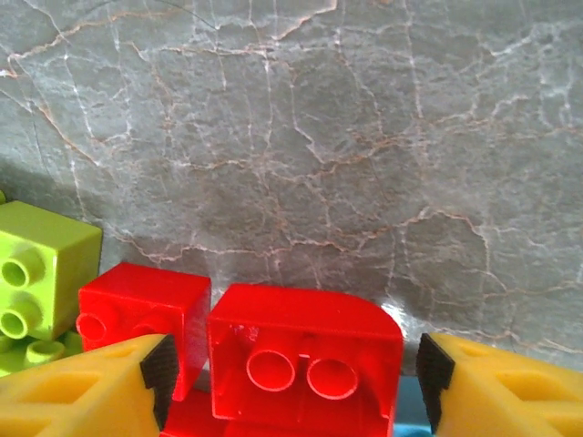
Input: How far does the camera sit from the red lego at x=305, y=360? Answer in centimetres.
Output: About 9.5 centimetres.
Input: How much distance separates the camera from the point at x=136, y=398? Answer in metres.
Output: About 0.072 metres.
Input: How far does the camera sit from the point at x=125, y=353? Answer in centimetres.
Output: About 7.8 centimetres.
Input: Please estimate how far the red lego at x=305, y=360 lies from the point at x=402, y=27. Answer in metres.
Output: About 0.087 metres.
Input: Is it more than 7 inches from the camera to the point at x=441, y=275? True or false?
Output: False.
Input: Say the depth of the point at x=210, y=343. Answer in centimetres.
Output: About 9.1 centimetres.
